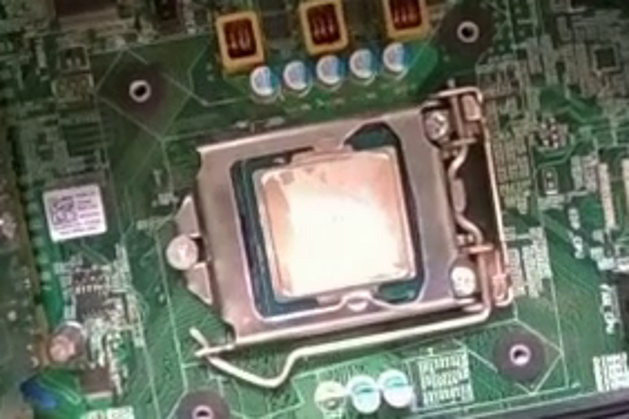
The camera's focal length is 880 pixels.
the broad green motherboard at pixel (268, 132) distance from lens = 19.6 cm.
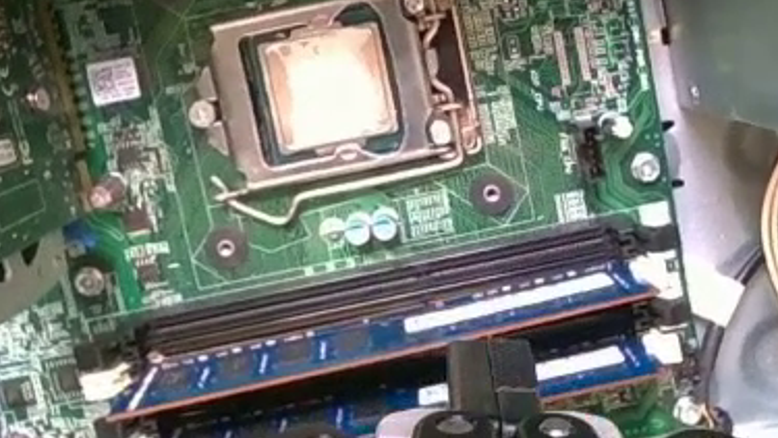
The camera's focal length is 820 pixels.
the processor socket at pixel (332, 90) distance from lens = 21.8 cm.
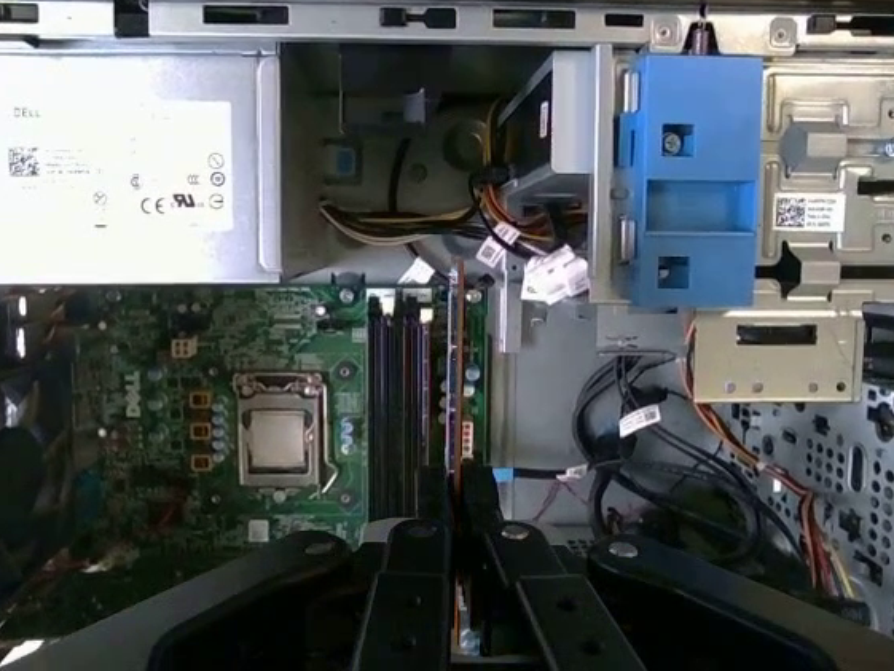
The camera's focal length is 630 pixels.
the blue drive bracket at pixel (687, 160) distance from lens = 20.4 cm.
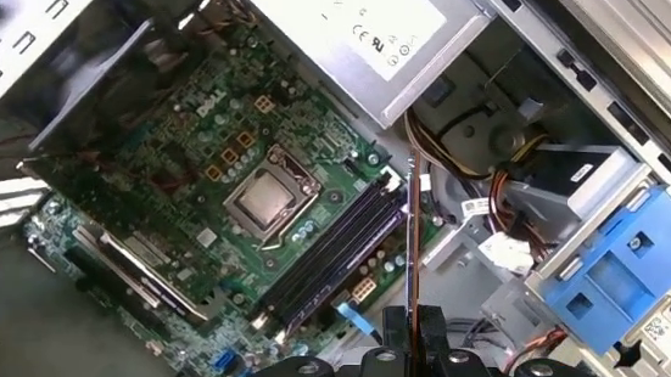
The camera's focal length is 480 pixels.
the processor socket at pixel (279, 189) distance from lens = 38.0 cm.
